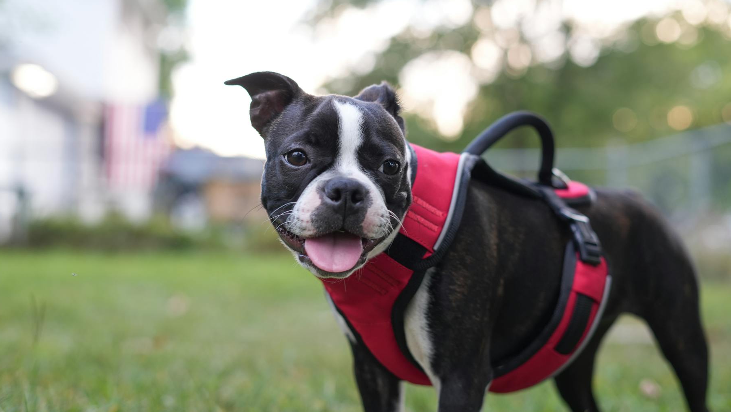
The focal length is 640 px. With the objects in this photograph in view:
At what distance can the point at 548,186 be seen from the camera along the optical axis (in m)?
2.66

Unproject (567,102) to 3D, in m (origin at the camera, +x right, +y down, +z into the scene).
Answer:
(6.67, -3.41, 21.15)

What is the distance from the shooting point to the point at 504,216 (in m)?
2.31

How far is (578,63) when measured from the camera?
2101 centimetres

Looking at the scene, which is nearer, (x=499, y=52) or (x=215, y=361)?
(x=215, y=361)

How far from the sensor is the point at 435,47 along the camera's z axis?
67.9 ft

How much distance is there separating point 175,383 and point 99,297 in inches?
150

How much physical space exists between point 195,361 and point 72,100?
15.0m

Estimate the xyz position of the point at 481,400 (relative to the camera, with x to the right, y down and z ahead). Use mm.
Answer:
(363, 606, 1992)

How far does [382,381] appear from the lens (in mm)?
2281

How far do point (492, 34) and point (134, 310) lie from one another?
17.2 m

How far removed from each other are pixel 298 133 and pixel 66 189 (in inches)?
565

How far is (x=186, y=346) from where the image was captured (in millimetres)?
4952

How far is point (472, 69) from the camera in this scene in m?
21.0

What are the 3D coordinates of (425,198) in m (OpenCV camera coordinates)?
(0.19, -0.03, 2.02)

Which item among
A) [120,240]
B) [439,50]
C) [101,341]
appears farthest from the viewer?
[439,50]

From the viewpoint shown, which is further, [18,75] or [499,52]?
[499,52]

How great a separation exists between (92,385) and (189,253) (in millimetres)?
9370

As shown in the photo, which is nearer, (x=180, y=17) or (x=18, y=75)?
(x=18, y=75)

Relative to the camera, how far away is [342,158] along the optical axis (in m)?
1.95

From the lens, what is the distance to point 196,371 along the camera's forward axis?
404cm

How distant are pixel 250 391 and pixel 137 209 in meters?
14.5

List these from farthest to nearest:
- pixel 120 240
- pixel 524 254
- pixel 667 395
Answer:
1. pixel 120 240
2. pixel 667 395
3. pixel 524 254
